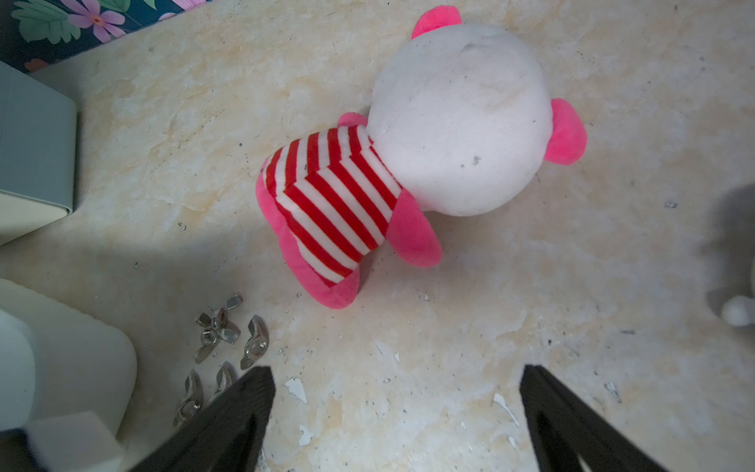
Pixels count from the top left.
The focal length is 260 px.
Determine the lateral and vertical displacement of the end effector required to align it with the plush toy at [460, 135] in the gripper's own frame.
right 0.037 meters; up 0.069 meters
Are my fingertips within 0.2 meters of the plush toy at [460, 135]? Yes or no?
yes
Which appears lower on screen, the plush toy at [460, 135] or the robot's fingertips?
the robot's fingertips
